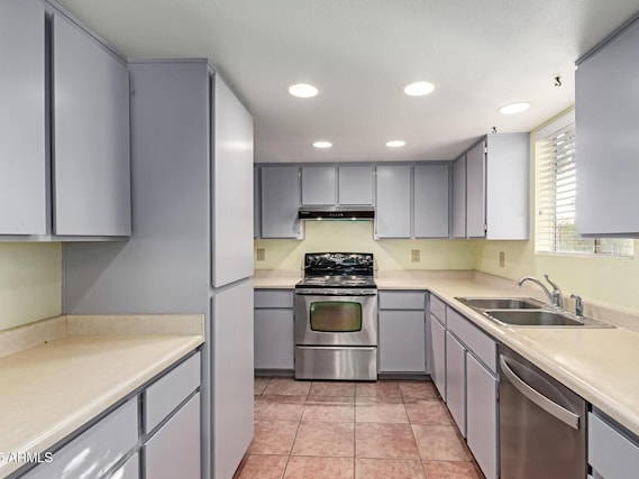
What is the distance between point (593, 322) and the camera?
1.65 m

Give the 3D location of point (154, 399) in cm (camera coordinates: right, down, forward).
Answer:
(-56, 54, 118)

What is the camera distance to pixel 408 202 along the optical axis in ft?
11.2

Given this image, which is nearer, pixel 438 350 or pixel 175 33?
pixel 175 33

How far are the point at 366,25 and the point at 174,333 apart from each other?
57.5 inches

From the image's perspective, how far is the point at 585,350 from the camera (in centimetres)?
124

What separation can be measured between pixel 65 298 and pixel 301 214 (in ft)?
7.09

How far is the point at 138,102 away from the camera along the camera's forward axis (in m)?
1.52

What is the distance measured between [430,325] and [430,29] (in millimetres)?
2397

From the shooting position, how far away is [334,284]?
3.19 m

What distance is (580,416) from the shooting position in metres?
1.01

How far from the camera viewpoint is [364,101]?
191cm

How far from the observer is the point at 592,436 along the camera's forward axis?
3.17ft

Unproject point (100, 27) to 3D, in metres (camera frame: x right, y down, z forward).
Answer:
(-0.82, -0.79, 1.31)

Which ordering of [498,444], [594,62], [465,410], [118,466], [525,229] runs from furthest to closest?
[525,229] > [465,410] > [498,444] > [594,62] > [118,466]

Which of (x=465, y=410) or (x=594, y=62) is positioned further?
(x=465, y=410)

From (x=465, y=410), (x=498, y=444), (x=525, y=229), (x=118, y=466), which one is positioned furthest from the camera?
(x=525, y=229)

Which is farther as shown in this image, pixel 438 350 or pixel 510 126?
pixel 438 350

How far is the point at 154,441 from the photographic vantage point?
1.17m

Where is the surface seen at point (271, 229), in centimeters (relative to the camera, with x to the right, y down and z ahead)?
(-49, -10, 350)

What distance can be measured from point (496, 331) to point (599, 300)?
687 mm

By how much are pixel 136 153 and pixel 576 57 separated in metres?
1.93

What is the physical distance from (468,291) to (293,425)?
1.69m
